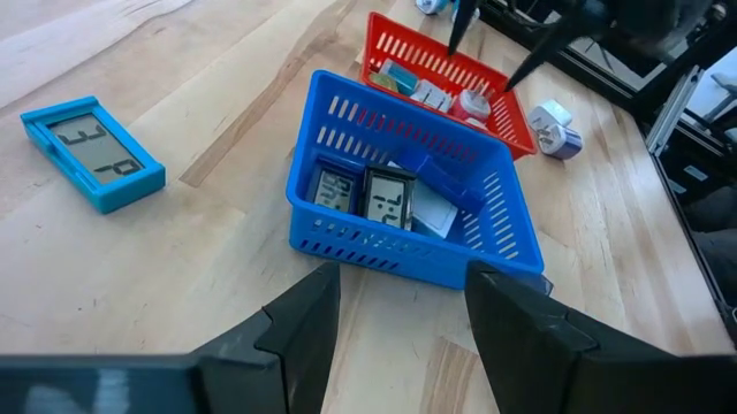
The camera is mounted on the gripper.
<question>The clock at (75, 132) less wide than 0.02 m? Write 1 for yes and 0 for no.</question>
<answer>0</answer>
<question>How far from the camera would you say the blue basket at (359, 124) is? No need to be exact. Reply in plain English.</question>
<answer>That's 0.26 m.</answer>
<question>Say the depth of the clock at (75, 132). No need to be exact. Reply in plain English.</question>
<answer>0.19 m or so.</answer>
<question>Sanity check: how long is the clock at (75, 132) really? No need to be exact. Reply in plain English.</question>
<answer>Around 0.06 m long.</answer>
